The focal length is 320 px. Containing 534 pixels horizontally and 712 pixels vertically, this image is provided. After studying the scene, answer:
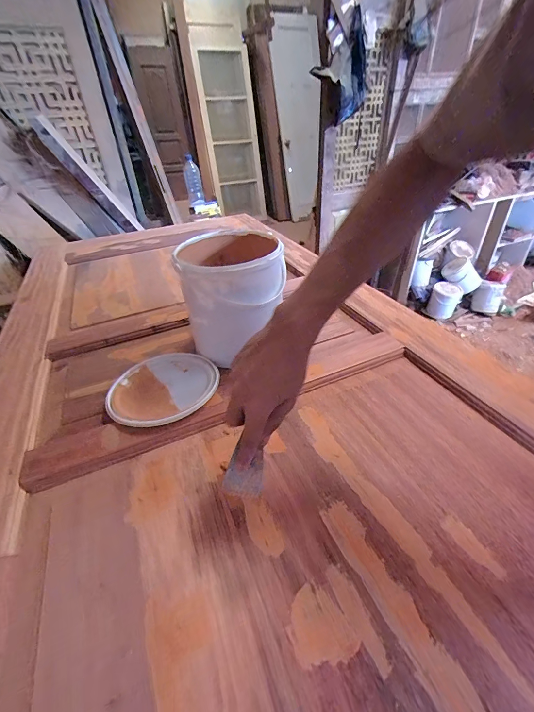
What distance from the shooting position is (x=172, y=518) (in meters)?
0.36

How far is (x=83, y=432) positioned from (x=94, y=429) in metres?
0.02

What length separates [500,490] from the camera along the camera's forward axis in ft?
1.19

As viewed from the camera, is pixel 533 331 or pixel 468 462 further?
pixel 533 331

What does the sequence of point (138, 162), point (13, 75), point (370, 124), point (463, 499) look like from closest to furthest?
point (463, 499) < point (13, 75) < point (370, 124) < point (138, 162)

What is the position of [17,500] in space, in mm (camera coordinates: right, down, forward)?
(-307, 178, 392)

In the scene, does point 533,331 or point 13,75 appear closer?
point 13,75

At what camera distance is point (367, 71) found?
1.94m

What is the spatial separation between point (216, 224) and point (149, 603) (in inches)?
50.69

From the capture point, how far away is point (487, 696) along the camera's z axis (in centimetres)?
24.1

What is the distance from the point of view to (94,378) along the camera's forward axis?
0.58m

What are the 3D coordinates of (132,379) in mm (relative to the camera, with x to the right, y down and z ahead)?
(-234, 40, 557)

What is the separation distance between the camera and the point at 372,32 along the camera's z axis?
183.5 cm

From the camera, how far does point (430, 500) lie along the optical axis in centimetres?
36.1

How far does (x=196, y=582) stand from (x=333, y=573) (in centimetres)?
13.4

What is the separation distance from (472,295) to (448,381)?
2.26 m

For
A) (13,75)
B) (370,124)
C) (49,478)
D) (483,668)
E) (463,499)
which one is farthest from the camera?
(370,124)

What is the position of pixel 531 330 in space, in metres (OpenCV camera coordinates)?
(1.748, -0.172, 2.112)

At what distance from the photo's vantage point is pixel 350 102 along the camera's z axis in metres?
1.97

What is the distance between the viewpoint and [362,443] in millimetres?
426

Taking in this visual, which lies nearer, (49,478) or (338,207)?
(49,478)

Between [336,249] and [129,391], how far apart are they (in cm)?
39.6

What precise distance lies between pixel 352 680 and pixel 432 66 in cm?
295.8
